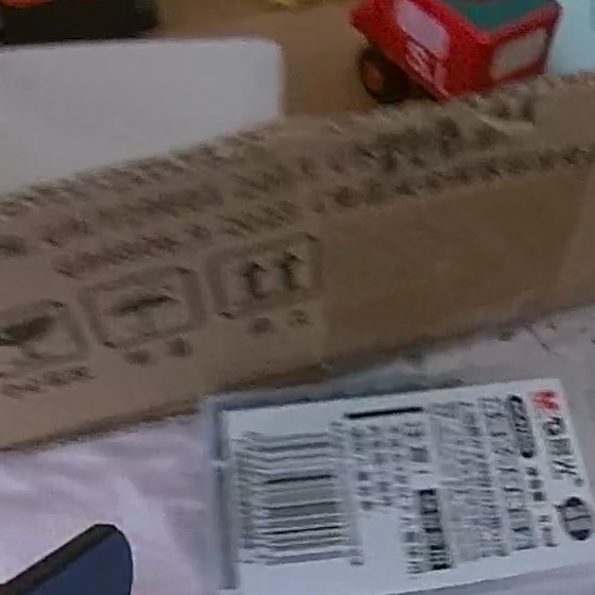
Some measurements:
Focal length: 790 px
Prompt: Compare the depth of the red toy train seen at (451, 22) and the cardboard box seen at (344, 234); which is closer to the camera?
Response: Going with the cardboard box.

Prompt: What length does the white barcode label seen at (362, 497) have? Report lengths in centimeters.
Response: About 7.7 centimeters, I think.

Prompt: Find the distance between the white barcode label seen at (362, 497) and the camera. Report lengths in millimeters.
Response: It's 162 millimeters away.

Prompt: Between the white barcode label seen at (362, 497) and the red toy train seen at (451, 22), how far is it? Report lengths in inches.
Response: I'd say 4.2 inches.

